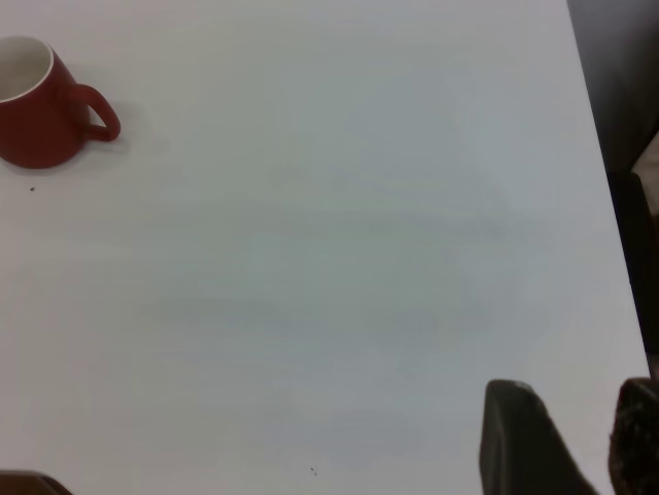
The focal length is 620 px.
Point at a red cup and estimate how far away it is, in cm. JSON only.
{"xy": [31, 108], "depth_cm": 50.8}
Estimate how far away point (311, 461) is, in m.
0.450
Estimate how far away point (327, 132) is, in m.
0.596
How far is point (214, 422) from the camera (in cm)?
46.6
